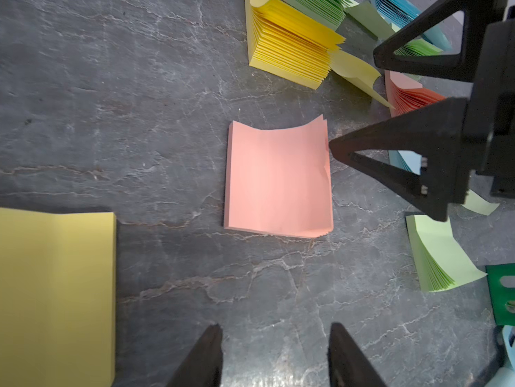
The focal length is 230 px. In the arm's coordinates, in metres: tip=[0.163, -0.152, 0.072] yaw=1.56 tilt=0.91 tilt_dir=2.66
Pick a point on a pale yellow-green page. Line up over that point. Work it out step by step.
Pale yellow-green page: pixel (26, 267)
Going straight down, the gripper lands at: (221, 319)
Gap right in the picture ≈ -0.092 m
Gap up in the picture ≈ 0.026 m
Picture right, in the arm's axes = (cos(yaw), sin(yaw)) = (cos(1.56), sin(1.56)) = (0.011, 1.000)
Picture up, in the arm's axes = (-sin(yaw), cos(yaw)) = (-1.000, 0.011)
Move = gap right · picture right + gap up · picture up = -0.092 · (0.011, 1.000) + 0.026 · (-1.000, 0.011) = (-0.027, -0.092) m
Goal = tip + move = (0.163, -0.152) + (-0.027, -0.092) = (0.136, -0.244) m
Length of the move = √((-0.027)² + (-0.092)²) = 0.096 m
Lined up before the move (within 0.02 m)? 0.096 ≥ 0.02, so no
